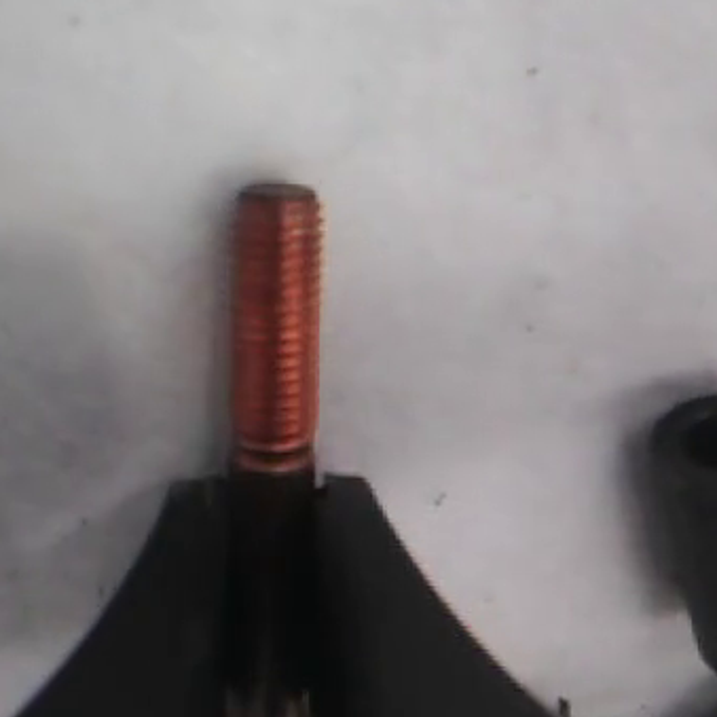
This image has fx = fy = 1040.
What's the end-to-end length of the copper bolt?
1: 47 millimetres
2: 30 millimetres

2: 30 millimetres

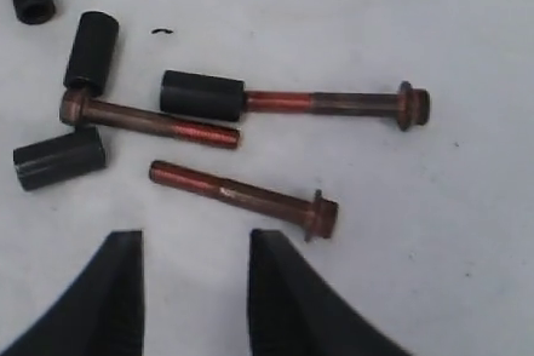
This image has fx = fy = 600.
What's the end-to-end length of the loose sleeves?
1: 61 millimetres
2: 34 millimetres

2: 34 millimetres

